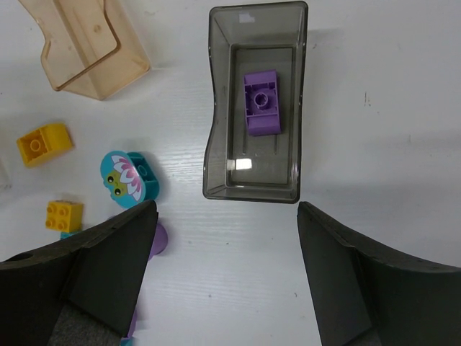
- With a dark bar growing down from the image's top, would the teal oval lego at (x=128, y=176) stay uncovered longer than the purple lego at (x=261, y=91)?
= yes
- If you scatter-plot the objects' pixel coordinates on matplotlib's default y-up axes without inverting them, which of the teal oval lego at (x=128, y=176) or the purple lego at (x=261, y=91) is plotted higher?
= the teal oval lego
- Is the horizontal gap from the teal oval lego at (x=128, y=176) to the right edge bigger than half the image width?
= yes
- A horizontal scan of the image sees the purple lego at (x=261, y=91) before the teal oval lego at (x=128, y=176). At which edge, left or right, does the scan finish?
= left
